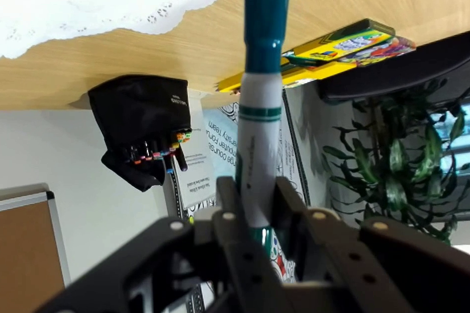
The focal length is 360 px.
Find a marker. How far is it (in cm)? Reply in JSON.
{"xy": [259, 145], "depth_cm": 14.6}
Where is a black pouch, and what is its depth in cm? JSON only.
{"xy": [140, 107], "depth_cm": 69.0}
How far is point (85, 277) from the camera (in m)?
0.10
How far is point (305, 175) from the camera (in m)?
2.31
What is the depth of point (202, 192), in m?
0.98
